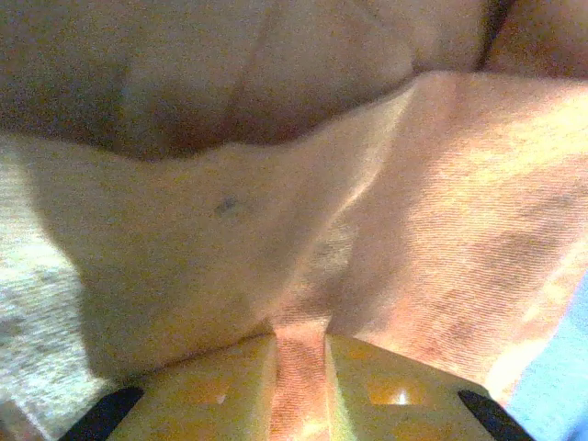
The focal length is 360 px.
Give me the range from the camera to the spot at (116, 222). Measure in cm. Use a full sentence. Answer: The spot at (116, 222) appears at a camera distance of 6.3 cm.
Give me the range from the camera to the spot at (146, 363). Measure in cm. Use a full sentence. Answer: The spot at (146, 363) appears at a camera distance of 7.4 cm.
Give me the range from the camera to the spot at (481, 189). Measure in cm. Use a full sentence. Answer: The spot at (481, 189) appears at a camera distance of 10.6 cm.
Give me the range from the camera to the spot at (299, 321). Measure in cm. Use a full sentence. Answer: The spot at (299, 321) appears at a camera distance of 9.3 cm.
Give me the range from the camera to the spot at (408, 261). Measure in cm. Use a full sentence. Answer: The spot at (408, 261) appears at a camera distance of 10.6 cm.
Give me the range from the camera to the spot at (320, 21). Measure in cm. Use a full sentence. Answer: The spot at (320, 21) appears at a camera distance of 6.9 cm.
